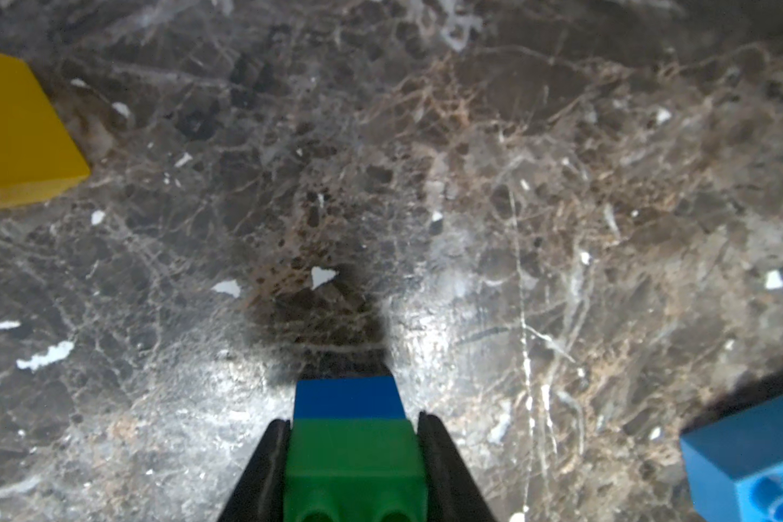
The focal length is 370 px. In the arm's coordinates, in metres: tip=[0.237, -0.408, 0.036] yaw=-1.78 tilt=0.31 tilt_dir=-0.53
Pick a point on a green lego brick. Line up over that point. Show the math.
Green lego brick: at (356, 478)
Spot straight below the gripper: (346, 432)
Offset right in the image ≈ 0.000 m
Offset up in the image ≈ 0.008 m, after correcting for the viewing angle (in raw pixels, the point is below the landing spot)
Image right, in the arm's axes = (cos(yaw), sin(yaw)) = (cos(-1.78), sin(-1.78)) = (-0.208, -0.978)
Image up, in the arm's axes = (-sin(yaw), cos(yaw)) = (0.978, -0.208)
Move = offset right * image right + offset up * image up = 0.000 * (-0.208, -0.978) + 0.008 * (0.978, -0.208) = (0.008, -0.002) m
Target = tip + move = (0.237, -0.408) + (0.008, -0.002) = (0.245, -0.410) m
Length of the move = sqrt(0.008^2 + (-0.002)^2) = 0.008 m
Lined up before the move (within 0.02 m)? 0.008 < 0.02, so yes
